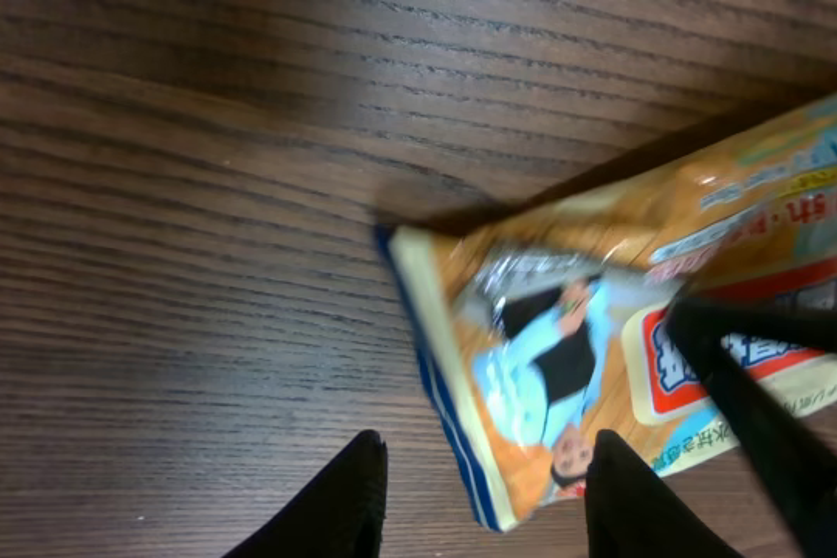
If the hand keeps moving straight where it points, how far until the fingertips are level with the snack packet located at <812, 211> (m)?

0.082

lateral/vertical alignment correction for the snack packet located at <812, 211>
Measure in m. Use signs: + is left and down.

(-0.107, -0.022)

